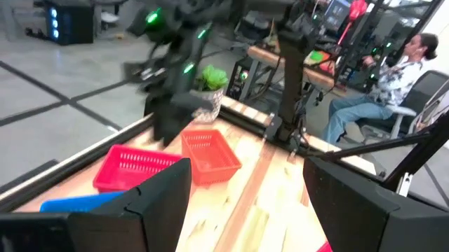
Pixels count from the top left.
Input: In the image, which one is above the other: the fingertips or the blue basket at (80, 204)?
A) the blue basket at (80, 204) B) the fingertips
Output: B
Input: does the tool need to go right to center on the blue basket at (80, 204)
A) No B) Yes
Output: A
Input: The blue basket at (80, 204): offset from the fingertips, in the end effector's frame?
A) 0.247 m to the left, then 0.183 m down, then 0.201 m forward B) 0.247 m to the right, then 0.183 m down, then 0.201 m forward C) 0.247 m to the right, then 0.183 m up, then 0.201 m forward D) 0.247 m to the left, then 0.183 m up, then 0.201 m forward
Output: A
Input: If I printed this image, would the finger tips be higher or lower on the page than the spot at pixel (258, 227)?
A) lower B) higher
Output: B
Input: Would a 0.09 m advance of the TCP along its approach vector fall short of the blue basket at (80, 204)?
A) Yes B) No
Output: A
